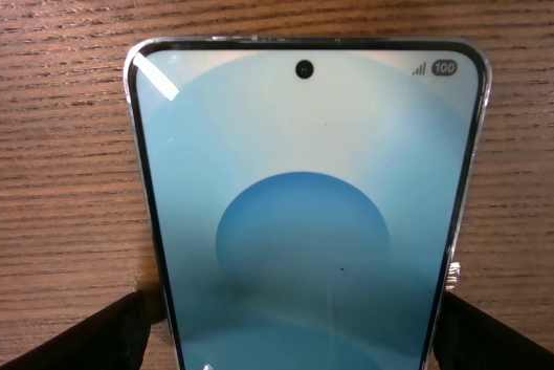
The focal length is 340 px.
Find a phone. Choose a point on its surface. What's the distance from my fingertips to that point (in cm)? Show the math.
Where the fingertips would meet: at (291, 310), depth ≈ 9.5 cm
Phone: at (306, 134), depth ≈ 7.0 cm
Forward = object depth - fingertip depth = 7.0 - 9.5 = -2.5 cm
Right of the fingertips ≈ 0.3 cm
Down from the fingertips ≈ -4.5 cm
Distance = √(forward² + right² + down²) = √((-2.5)² + 0.3² + (-4.5)²) = 5.2 cm
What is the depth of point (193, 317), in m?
0.090
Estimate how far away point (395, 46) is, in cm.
6.5
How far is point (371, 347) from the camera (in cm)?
9.4
